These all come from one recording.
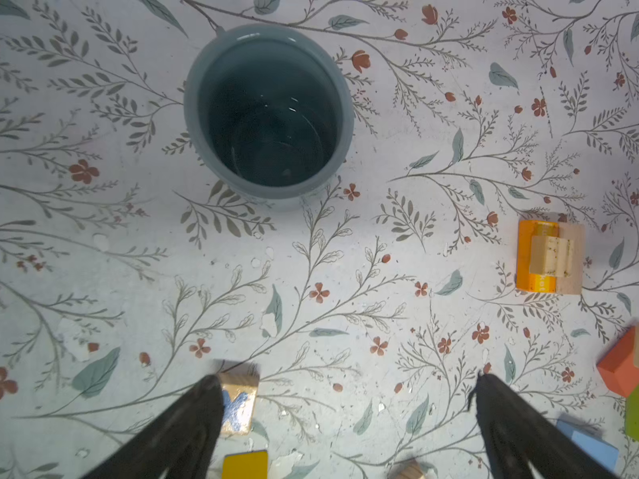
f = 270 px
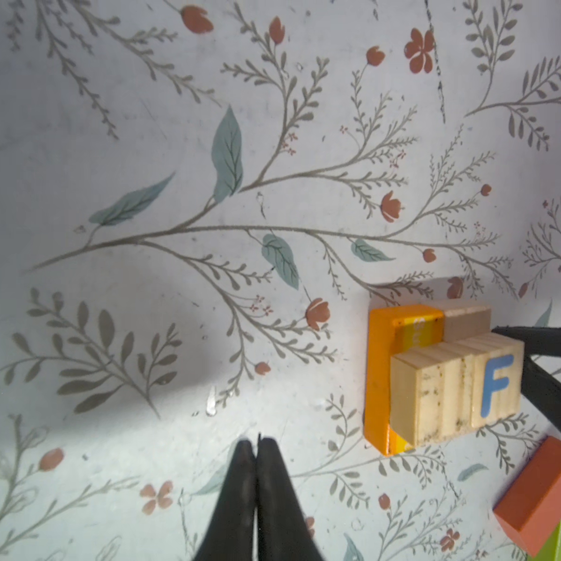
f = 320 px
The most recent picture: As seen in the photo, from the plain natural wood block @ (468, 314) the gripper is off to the left.
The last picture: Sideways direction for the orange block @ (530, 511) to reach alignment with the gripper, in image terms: left.
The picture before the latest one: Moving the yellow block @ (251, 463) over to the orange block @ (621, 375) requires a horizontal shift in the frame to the right.
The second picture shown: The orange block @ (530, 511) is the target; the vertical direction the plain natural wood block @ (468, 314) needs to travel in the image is down.
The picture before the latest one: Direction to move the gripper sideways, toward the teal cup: left.
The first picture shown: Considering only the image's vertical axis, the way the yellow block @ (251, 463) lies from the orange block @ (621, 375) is down.
